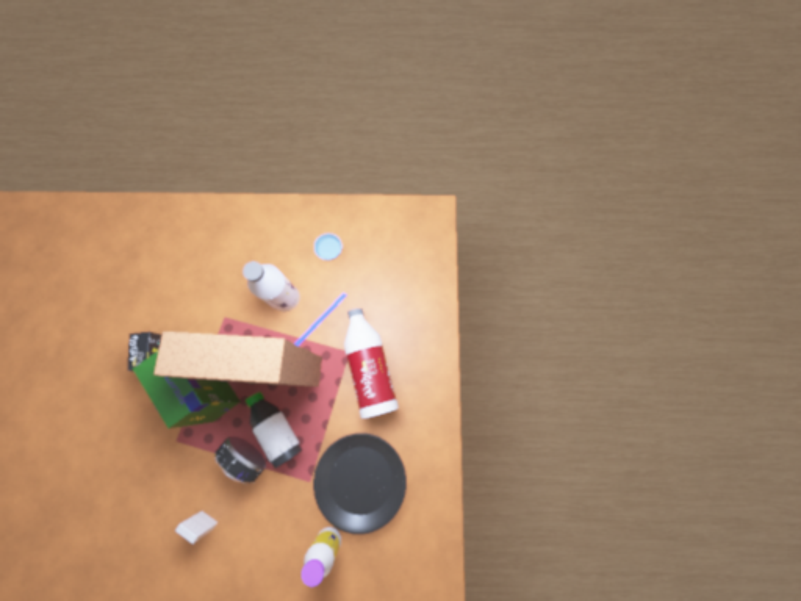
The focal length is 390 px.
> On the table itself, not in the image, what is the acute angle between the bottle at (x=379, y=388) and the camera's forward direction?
~14°.
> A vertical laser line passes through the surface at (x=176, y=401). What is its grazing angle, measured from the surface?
~90°.
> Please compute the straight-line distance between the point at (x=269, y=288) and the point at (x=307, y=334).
~14.6 centimetres.
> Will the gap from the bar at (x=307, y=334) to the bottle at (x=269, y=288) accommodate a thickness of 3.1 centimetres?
Yes.
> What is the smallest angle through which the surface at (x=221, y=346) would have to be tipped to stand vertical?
~90°.
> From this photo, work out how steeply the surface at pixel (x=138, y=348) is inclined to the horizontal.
~0°.
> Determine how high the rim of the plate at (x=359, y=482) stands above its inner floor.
~1.3 centimetres.
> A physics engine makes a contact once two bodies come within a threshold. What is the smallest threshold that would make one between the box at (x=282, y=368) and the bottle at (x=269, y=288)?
~8.4 centimetres.
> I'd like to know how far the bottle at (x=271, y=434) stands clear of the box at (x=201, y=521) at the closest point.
~13.9 centimetres.
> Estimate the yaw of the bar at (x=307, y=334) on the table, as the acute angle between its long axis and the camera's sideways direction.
~48°.
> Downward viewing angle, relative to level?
~76°.
